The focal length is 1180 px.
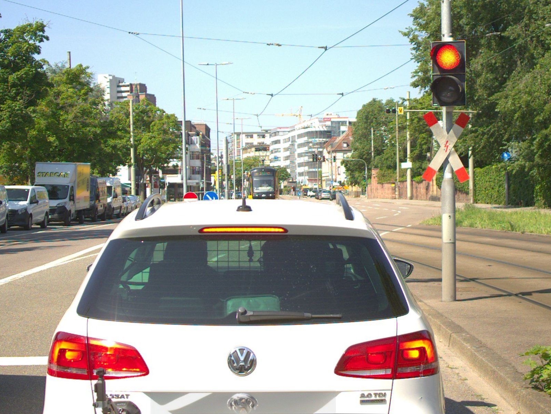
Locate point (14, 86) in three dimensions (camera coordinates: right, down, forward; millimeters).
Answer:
(-12039, -5498, 54418)

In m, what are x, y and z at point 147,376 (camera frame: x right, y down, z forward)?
(-0.50, 0.65, 4.57)

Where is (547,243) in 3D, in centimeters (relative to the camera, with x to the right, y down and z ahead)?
(632, 84, 2740)

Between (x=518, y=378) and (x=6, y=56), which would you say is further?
(x=6, y=56)

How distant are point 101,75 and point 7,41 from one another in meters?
16.7

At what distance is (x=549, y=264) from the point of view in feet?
66.0

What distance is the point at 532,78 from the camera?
5342 centimetres

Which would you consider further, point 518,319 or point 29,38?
point 29,38

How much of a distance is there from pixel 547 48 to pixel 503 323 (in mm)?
45235

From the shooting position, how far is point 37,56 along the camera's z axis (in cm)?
5650

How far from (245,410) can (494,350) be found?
5.78m

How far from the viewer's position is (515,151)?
68505mm

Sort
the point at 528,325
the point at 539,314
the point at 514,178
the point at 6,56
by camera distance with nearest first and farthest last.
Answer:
the point at 528,325, the point at 539,314, the point at 6,56, the point at 514,178

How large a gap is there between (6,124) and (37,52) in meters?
3.92

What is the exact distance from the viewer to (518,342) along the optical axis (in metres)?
10.2

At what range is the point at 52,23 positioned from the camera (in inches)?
2190

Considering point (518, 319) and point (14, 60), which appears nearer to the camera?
point (518, 319)

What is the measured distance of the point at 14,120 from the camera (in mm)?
53661

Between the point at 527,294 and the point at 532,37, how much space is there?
41.6m

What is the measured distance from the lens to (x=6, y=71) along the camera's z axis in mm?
54756

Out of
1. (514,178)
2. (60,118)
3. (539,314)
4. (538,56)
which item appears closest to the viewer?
(539,314)

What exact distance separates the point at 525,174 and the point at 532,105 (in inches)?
570

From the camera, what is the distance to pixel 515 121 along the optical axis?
62.9 metres
